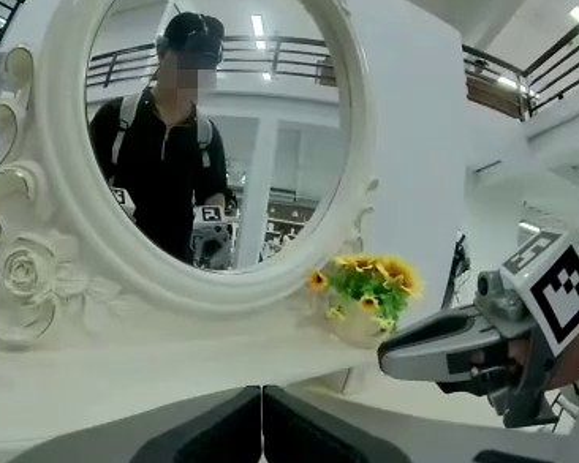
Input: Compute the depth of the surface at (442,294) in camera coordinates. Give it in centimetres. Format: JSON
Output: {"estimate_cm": 79.1}
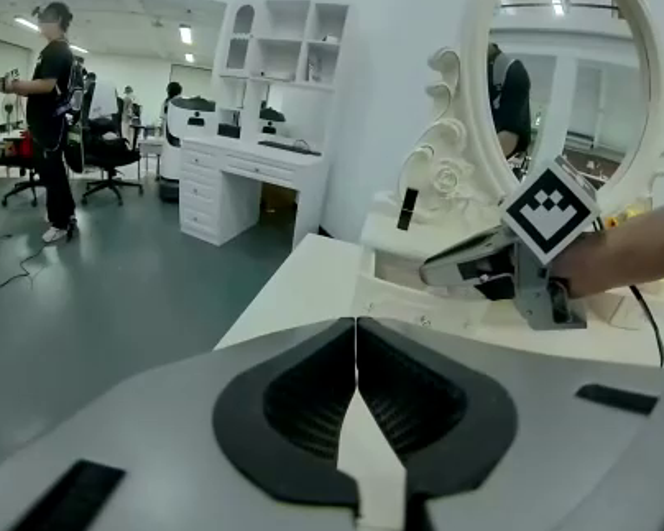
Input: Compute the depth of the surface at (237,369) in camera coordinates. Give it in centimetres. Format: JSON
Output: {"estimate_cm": 7.7}
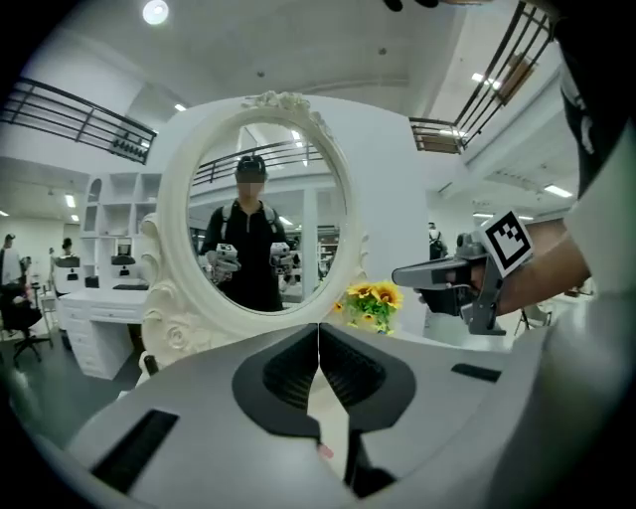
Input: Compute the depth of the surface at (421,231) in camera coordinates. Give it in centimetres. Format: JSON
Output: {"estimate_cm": 72.3}
